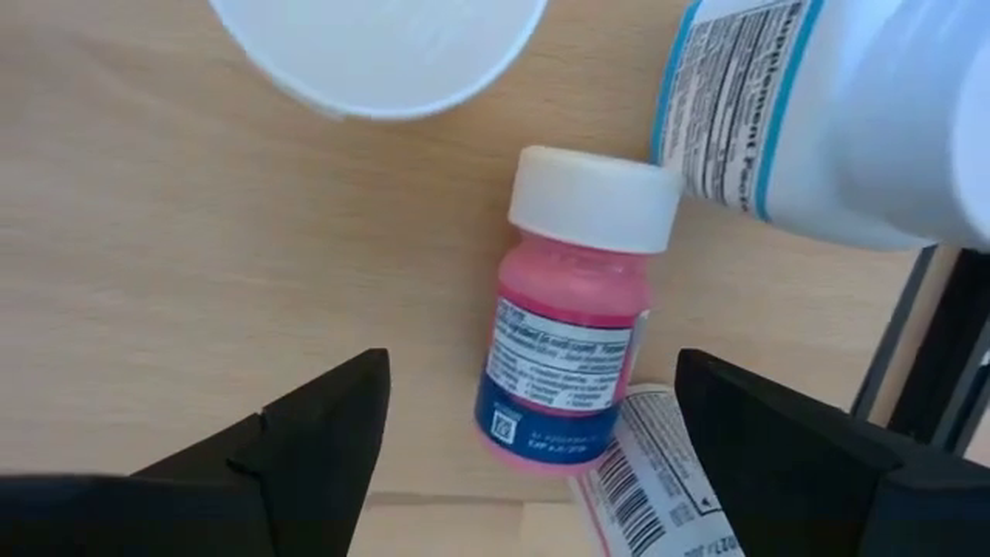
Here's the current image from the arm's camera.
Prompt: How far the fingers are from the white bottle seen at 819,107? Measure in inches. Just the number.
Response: 2.7

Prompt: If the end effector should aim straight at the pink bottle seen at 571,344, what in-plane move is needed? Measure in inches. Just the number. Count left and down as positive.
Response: (-0.3, -0.1)

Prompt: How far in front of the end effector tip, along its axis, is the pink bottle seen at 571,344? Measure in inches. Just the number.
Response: 0.3

